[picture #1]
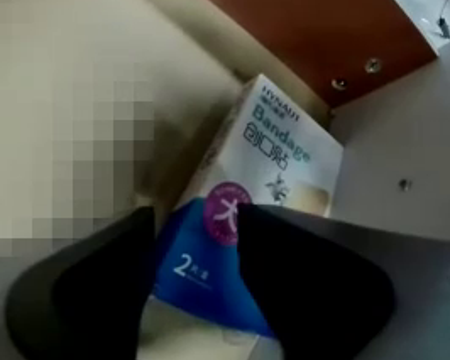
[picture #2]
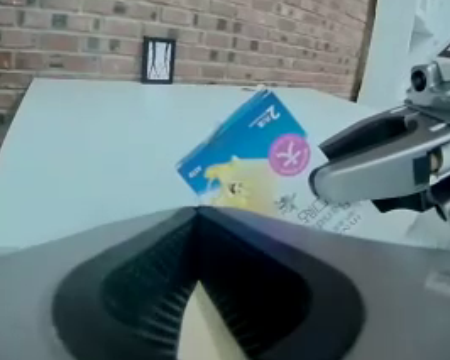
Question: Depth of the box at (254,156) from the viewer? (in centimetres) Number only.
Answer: 17.8

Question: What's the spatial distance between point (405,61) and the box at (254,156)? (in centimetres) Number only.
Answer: 160.1

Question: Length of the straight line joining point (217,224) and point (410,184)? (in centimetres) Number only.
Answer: 13.2

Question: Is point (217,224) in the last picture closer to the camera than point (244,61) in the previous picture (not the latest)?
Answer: yes

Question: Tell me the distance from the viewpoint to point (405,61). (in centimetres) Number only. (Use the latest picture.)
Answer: 123.7

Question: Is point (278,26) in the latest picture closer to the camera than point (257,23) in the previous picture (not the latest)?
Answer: no

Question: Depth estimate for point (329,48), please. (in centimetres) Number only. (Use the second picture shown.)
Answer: 122.2

